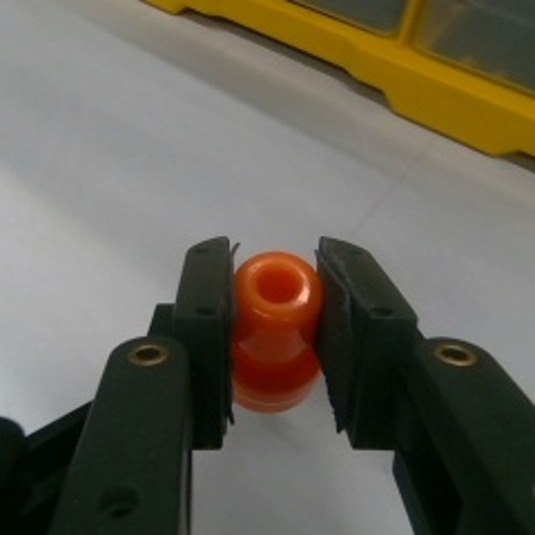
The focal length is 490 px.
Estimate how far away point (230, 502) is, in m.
0.123
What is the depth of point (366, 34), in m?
0.221
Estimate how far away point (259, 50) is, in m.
0.258
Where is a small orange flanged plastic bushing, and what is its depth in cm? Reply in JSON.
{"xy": [277, 284], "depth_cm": 10.0}
